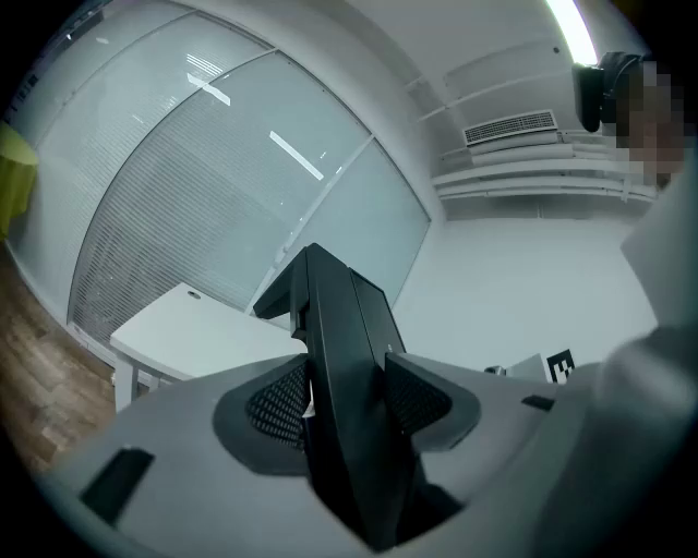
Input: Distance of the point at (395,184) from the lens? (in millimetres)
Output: 1374 millimetres
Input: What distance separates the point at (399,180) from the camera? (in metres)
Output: 1.401 metres
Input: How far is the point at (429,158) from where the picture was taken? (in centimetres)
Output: 162.4 centimetres
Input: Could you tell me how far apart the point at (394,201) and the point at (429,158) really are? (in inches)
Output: 37.9 inches
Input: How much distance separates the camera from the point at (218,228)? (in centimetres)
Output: 70.7 centimetres
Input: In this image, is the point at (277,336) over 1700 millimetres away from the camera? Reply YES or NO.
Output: NO
